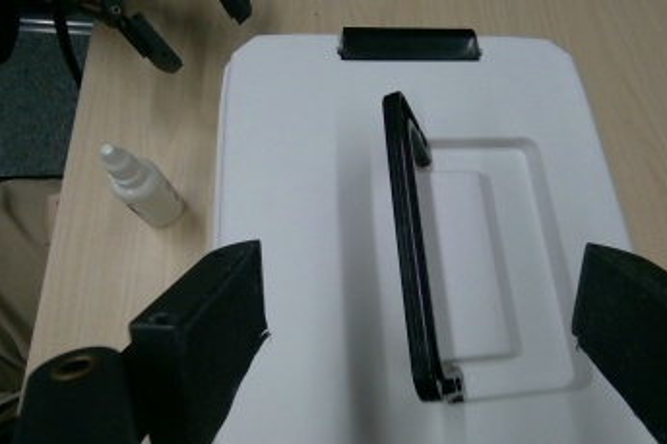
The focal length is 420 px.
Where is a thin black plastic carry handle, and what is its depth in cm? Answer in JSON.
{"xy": [437, 379], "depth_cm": 12.3}
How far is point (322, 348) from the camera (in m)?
0.155
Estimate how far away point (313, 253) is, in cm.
16.8
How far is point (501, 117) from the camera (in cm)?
20.1
